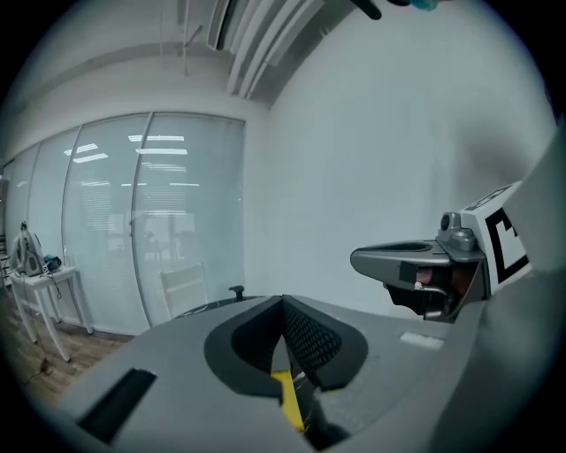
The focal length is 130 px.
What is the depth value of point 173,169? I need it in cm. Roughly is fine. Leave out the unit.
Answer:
100
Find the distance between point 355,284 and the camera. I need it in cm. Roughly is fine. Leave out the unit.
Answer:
52
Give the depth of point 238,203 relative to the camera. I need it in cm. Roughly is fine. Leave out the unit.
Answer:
131
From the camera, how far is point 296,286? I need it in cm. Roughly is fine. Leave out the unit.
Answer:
92
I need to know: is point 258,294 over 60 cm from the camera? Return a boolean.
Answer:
True
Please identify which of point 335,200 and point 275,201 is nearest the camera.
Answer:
point 335,200
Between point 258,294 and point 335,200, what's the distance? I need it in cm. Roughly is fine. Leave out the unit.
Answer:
127
